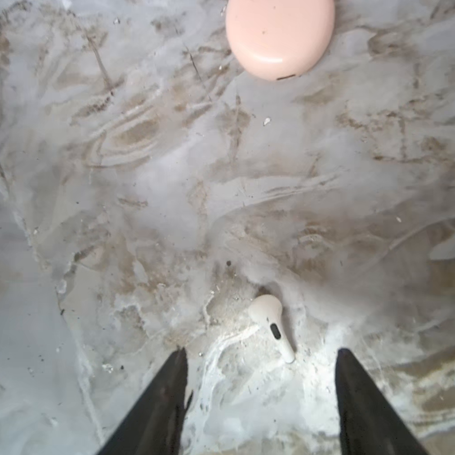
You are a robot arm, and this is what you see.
> From fingertips to the white earbud, what's the distance (centimetres)? Tell me briefly.
Distance from the fingertips to the white earbud: 5.9 centimetres.
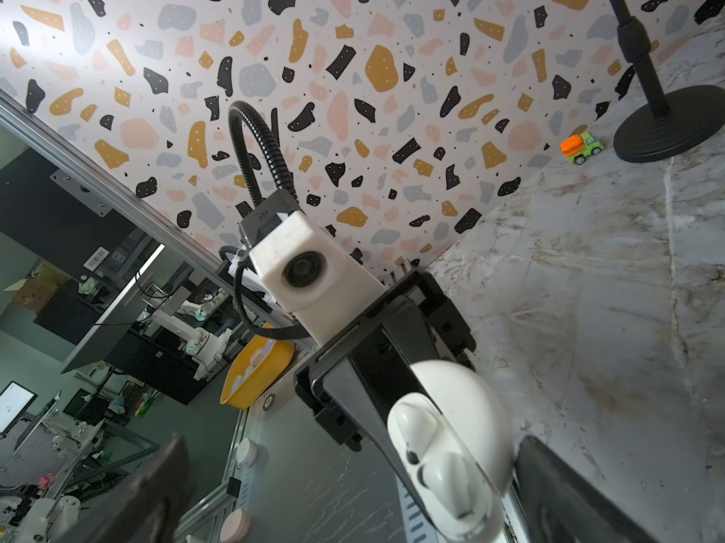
> From fingertips to the earbud at column 416, row 423, what's the distance (centimetres)? Reply in plain English.
Distance from the fingertips to the earbud at column 416, row 423: 3.3 centimetres.
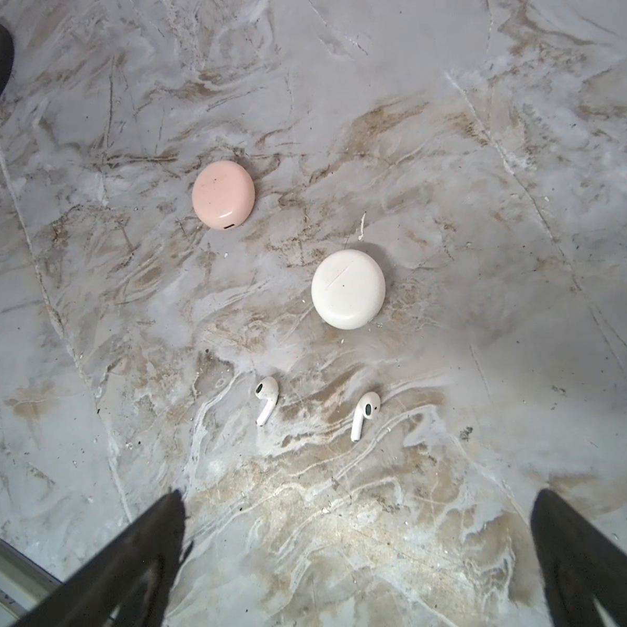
> From fingertips to the pale pink charging case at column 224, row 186, what's the distance (centimetres)? Reply in plain English.
Distance from the fingertips to the pale pink charging case: 23.7 centimetres.
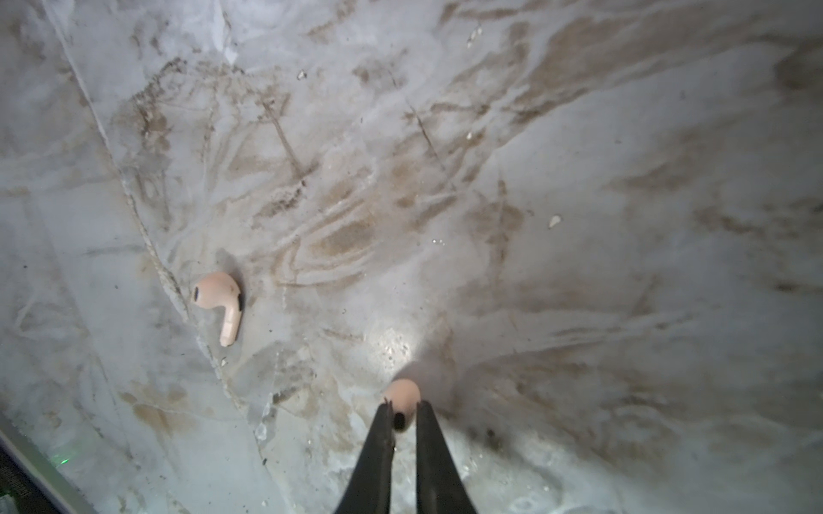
> From fingertips to the earbud at column 215, row 290, what's the distance (centimetres)? Reply in plain English.
Distance from the fingertips to the earbud at column 215, row 290: 9.1 centimetres.
